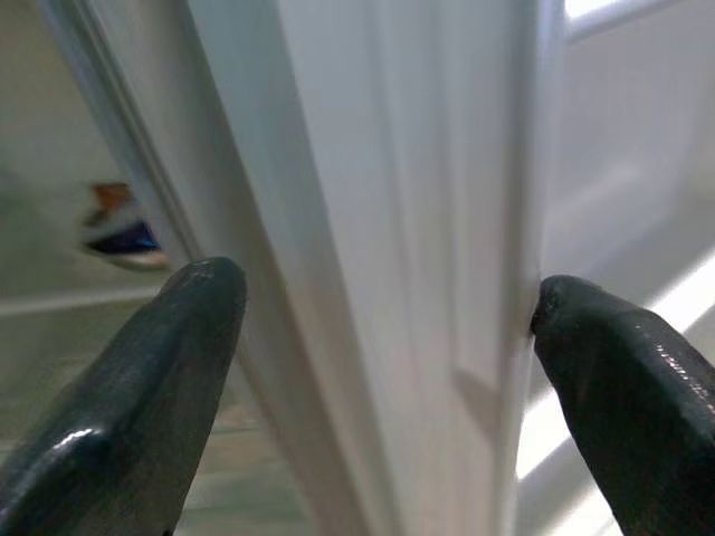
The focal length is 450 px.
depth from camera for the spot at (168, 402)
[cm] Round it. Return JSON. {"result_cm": 6}
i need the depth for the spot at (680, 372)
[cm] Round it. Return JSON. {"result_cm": 6}
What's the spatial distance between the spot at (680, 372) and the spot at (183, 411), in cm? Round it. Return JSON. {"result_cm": 7}
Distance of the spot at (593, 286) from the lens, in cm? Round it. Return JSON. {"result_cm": 9}
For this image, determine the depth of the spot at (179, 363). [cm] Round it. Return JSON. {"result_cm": 7}
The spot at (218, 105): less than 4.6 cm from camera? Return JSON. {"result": false}
